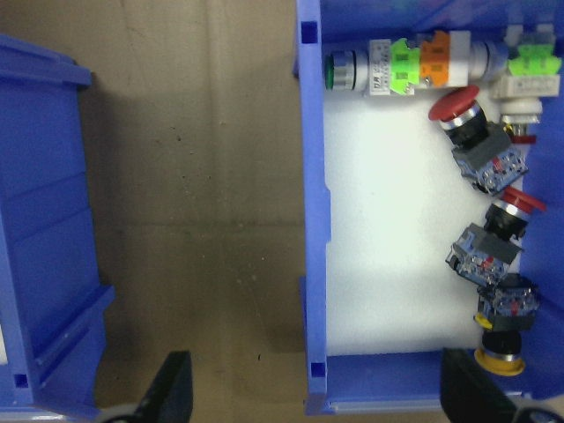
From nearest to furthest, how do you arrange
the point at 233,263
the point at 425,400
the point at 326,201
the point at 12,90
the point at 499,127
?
1. the point at 326,201
2. the point at 12,90
3. the point at 499,127
4. the point at 425,400
5. the point at 233,263

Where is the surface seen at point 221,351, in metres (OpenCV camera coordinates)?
(-0.062, 0.136, 0.394)

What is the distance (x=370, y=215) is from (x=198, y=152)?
15.7 cm

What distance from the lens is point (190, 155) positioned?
0.35m

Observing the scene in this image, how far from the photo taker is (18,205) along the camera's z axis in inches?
9.92

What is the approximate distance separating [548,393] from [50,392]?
362mm

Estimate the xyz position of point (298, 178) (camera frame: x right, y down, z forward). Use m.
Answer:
(0.011, -0.028, 0.356)

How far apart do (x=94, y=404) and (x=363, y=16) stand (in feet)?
1.38

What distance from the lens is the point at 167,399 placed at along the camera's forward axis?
11.6cm

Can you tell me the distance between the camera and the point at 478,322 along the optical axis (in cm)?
34.1

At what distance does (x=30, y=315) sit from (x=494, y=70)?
0.35 metres

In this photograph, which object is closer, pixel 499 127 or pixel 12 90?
pixel 12 90

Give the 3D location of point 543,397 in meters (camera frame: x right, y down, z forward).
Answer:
(0.200, 0.145, 0.313)

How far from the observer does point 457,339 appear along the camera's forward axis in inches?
14.80

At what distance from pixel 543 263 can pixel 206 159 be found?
28.5 cm

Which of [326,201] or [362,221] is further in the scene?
[362,221]

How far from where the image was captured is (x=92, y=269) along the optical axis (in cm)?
35.8

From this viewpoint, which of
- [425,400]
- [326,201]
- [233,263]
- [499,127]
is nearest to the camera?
[326,201]

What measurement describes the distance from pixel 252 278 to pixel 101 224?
14.4 cm

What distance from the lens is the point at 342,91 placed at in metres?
0.32

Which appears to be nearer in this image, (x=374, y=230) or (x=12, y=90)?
(x=12, y=90)

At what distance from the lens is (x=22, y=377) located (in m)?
0.25

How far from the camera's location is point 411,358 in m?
0.37
